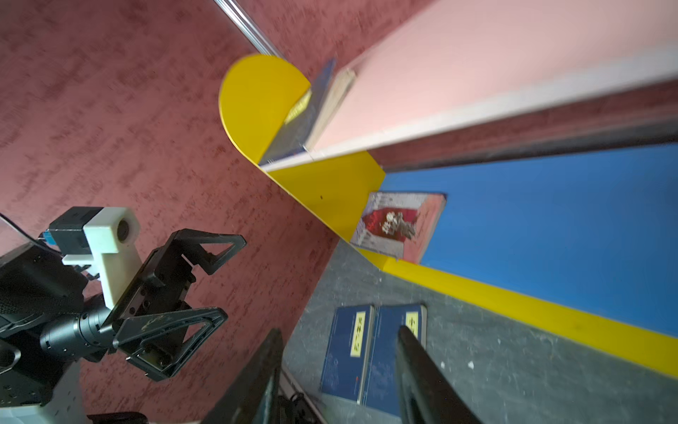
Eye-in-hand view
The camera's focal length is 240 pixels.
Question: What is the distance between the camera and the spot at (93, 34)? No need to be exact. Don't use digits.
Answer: fifty-four centimetres

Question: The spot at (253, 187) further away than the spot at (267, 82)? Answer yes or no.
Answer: yes

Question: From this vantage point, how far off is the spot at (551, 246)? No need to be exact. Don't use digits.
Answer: twenty-nine centimetres

